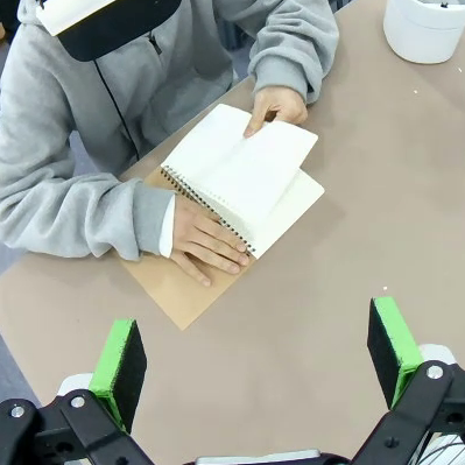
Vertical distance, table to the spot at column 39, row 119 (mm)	109
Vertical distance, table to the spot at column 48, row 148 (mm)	76
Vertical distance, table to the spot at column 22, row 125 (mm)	117
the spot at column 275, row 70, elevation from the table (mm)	57
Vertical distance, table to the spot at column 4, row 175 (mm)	89
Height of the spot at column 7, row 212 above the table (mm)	59
